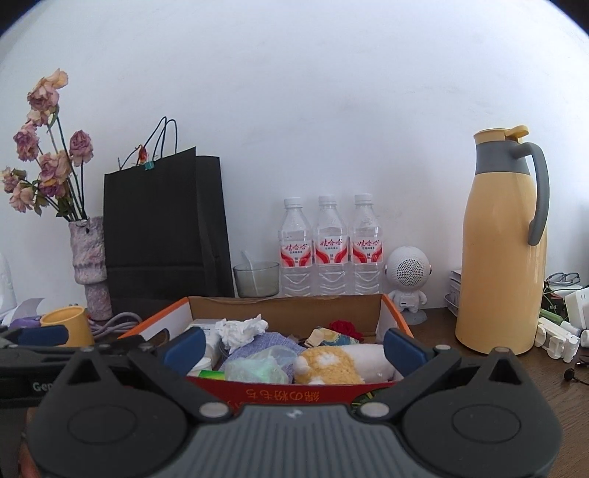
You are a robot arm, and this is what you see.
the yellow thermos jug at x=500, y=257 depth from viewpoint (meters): 0.282
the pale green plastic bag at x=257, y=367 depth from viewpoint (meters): 0.223
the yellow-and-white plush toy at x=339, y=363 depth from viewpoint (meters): 0.252
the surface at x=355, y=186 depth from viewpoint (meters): 0.497
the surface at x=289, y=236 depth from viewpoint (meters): 0.480
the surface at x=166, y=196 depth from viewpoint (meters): 0.437
